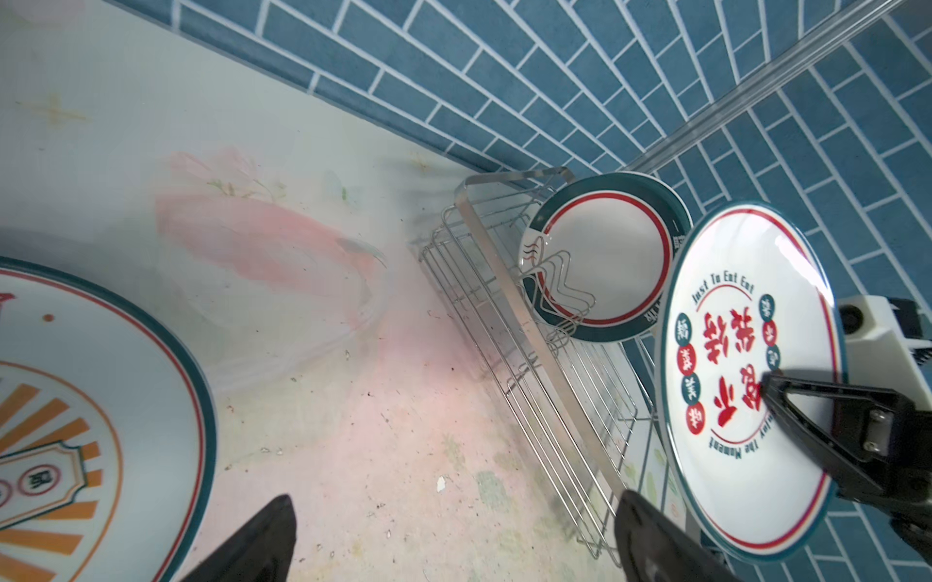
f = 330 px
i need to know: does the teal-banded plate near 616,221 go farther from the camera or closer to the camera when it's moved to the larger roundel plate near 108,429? closer
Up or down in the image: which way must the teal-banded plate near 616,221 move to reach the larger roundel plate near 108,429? down
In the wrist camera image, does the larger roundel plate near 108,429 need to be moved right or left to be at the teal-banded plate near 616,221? right
